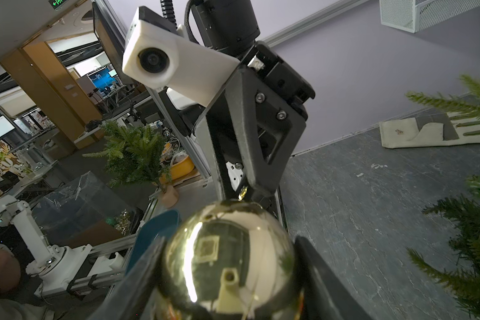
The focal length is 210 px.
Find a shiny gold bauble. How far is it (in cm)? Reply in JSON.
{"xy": [229, 281], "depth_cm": 6.6}
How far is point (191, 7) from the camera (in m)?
0.186
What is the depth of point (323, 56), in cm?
67.5
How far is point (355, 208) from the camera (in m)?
0.529
